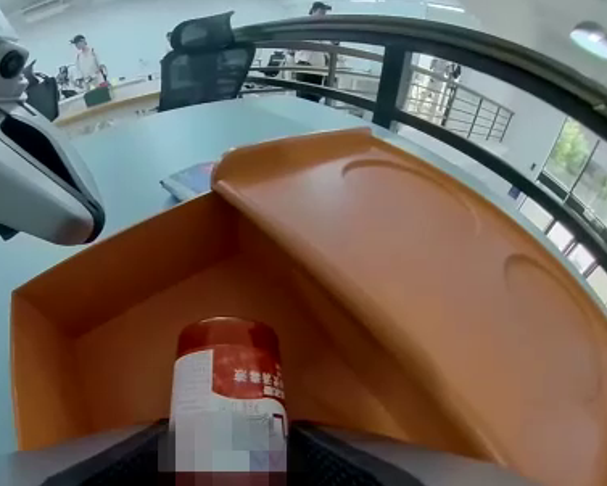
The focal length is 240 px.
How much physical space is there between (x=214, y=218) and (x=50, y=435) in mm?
139

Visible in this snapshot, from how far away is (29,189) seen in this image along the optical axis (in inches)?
2.64

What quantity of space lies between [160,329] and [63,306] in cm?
5.9

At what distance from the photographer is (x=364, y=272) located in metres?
0.092

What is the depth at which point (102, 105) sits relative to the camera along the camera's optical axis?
83.2cm

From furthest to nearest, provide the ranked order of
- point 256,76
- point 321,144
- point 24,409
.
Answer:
point 256,76, point 321,144, point 24,409

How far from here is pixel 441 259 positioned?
10.5 cm

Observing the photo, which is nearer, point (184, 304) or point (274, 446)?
point (274, 446)

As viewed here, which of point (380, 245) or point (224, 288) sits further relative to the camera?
point (224, 288)

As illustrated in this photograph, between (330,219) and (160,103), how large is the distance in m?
1.241

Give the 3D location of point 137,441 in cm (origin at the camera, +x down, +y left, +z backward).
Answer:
(6.1, 4.9, -4.7)

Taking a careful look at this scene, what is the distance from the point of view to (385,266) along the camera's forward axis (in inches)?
3.79

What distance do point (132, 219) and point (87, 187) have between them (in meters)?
0.112

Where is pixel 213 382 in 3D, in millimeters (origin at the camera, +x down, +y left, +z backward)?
(47, 29, -69)

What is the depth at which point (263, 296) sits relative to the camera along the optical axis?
0.148 meters

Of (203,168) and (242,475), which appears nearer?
(242,475)

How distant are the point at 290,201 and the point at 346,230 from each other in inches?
1.21

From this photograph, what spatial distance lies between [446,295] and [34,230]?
183 millimetres

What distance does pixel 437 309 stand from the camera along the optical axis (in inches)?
3.33

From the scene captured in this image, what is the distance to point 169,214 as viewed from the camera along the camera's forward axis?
0.118 metres

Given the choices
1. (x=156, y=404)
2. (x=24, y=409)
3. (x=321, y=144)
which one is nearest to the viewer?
(x=24, y=409)

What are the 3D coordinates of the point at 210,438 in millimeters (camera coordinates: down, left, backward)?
(62, 27, -57)

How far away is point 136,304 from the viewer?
12.5 centimetres
